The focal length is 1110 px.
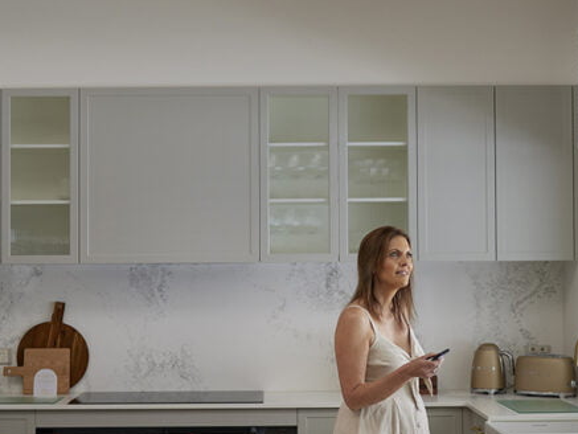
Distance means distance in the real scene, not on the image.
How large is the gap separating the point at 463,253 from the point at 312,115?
0.98m

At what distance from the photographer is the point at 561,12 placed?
5.42m

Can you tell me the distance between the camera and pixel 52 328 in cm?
570

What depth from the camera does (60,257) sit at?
5.43 metres

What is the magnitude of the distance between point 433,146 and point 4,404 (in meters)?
2.32

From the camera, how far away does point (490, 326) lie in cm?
558

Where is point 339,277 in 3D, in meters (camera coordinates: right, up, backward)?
(0.26, -0.31, -5.66)

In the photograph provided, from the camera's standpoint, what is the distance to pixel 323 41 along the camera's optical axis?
5.47 metres

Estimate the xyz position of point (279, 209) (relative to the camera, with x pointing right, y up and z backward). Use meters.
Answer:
(-0.04, 0.03, -5.36)

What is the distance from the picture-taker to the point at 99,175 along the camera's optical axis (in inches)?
213

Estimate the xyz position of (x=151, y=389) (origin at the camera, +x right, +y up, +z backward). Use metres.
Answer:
(-0.69, -0.87, -5.67)

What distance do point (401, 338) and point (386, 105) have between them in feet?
5.91

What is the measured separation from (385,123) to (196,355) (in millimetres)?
1515

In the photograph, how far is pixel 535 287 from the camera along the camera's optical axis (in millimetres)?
5585

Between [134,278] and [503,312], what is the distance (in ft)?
6.18

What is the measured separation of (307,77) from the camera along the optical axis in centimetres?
544

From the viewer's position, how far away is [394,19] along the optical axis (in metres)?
5.47

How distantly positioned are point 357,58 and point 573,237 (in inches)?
53.4
